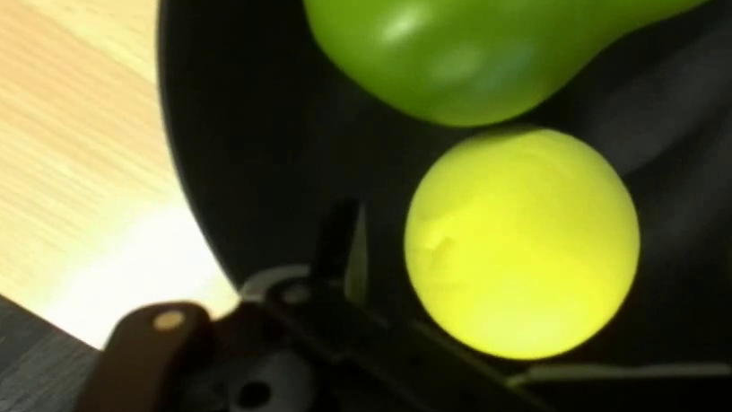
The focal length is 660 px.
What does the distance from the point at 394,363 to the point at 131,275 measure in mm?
194

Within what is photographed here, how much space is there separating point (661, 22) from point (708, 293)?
0.08m

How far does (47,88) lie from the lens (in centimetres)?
23.1

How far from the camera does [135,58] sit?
216mm

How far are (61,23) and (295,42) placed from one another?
96 millimetres

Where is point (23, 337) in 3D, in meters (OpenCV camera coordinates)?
(-0.778, 0.302, 1.627)

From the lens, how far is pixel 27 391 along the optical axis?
1718 millimetres

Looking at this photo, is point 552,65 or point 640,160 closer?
point 552,65

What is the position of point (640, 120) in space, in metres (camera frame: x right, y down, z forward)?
(0.078, -0.024, 0.178)

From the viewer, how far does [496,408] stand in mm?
77

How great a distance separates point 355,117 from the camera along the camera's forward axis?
0.621 feet

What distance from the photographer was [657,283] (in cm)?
18.9

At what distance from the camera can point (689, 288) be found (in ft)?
0.60

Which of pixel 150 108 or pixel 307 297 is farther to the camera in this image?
pixel 150 108

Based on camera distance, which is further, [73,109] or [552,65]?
[73,109]

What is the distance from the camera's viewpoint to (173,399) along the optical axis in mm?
94

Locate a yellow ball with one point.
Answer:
(522, 246)

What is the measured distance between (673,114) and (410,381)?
130 millimetres
